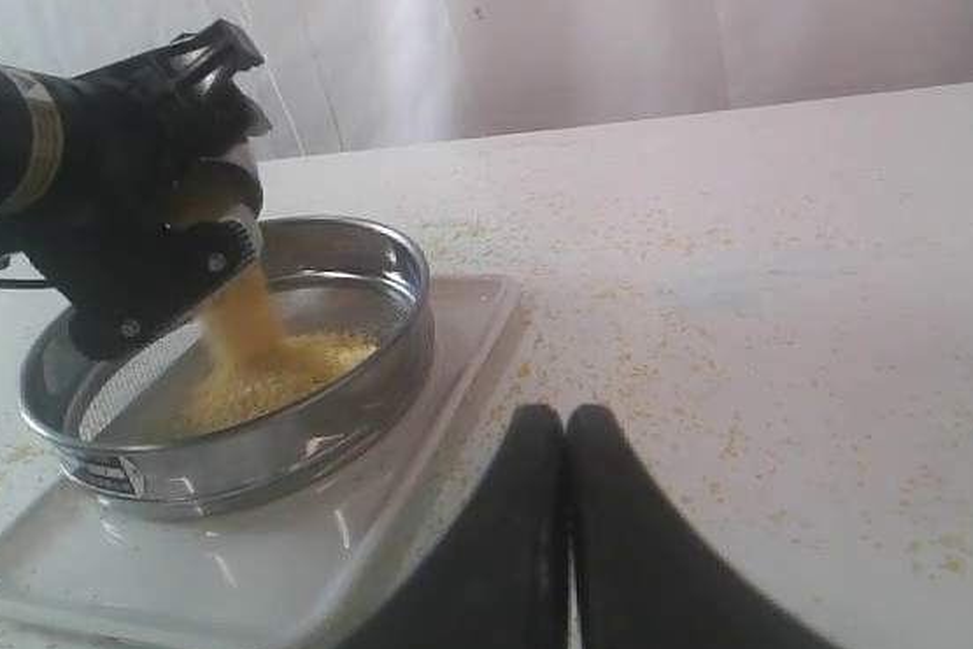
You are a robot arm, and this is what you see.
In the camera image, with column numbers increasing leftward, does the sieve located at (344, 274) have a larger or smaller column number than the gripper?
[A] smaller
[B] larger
B
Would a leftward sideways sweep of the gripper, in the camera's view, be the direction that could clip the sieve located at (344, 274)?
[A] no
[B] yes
B
